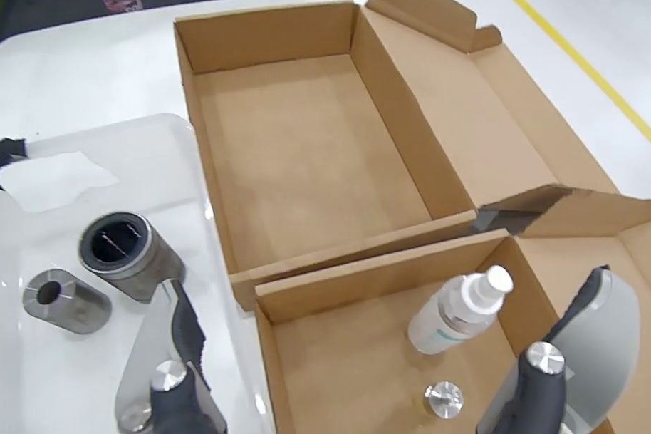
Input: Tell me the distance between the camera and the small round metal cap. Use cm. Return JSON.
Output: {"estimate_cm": 24.6}
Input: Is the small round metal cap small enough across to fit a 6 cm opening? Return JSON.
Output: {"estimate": true}
